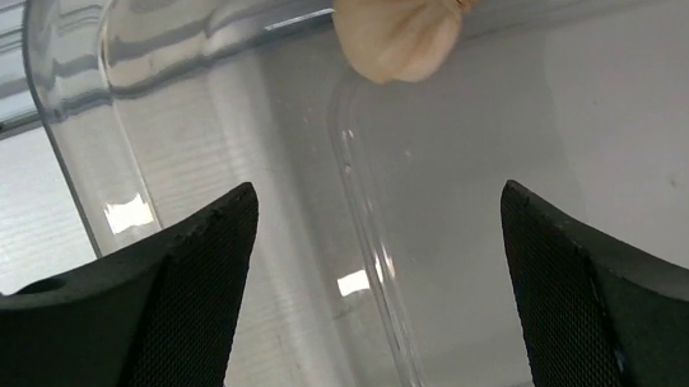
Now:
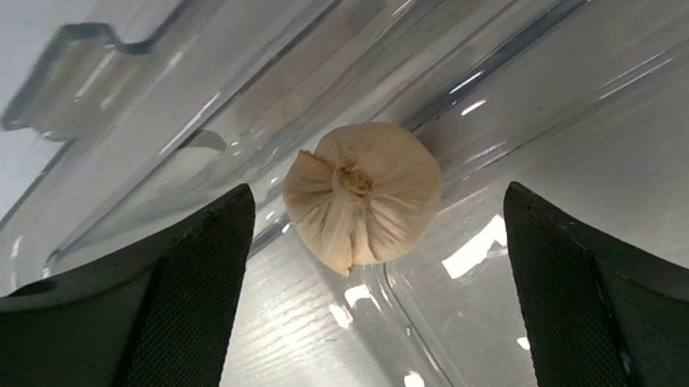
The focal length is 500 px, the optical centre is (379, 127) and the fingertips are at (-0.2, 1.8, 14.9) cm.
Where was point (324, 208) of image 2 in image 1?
[412, 9]
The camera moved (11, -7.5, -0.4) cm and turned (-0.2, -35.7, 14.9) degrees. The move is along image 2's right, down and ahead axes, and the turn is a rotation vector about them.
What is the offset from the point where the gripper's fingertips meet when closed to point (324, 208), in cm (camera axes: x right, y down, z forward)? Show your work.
Match in image 1: (412, 9)
Lens distortion: small
Corrected for the turn = (412, 9) rotated by (0.2, 35.7, -14.9) degrees = (739, -78)
Parallax in x = 739 - 324 = 415 px
Pixels from centre = 739 - 379 = 360 px
Depth = (focal length · move right - pixels from centre · move ahead) / parallax = (500 · 11 - 360 · (-0.4)) / 415 = (5500 - (-144)) / 415 = 5644 / 415 = 13.6 cm
Right of the camera = (x - centre x) · depth / focal length = (324 - 379) · 13.6 / 500 = -1.5 cm
Down from the camera = (y - centre y) · depth / focal length = (208 - 127) · 13.6 / 500 = 2.2 cm
From the fingertips = (right, down, depth) - fingertips = (-1.5, 2.2, 13.6) - (-0.2, 1.8, 14.9) = (-1.3, 0.4, -1.3) cm
Would closing now pinch that exact spot? yes
